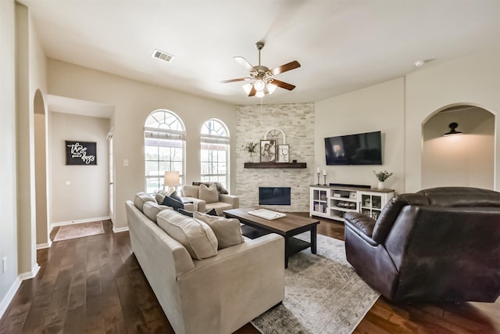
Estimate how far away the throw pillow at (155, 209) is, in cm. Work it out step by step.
Endpoints: (146, 201), (171, 209)
Real span ≈ 28.1 cm
Span in the image = √((171 - 146)² + (209 - 201)²) = 26 px
Focal length ≈ 200 px
Distance from the camera = focal length · real span / span in the image = 200 · 28.1 / 26 = 216.2 cm
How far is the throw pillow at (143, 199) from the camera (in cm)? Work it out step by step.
Endpoints: (135, 206), (152, 195)
Real span ≈ 26.4 cm
Span in the image = √((152 - 135)² + (206 - 195)²) = 20 px
Distance from the camera = focal length · real span / span in the image = 200 · 26.4 / 20 = 264.0 cm
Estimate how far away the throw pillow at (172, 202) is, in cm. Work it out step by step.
Endpoints: (163, 199), (184, 207)
Real span ≈ 32.1 cm
Span in the image = √((184 - 163)² + (207 - 199)²) = 22 px
Distance from the camera = focal length · real span / span in the image = 200 · 32.1 / 22 = 291.8 cm
